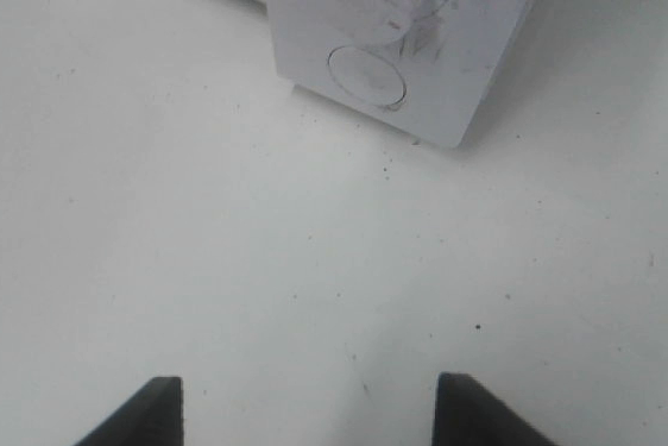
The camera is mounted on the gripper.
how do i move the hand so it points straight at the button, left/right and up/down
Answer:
right: 27 millimeters, up: 57 millimeters
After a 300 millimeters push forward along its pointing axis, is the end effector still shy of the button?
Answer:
nope
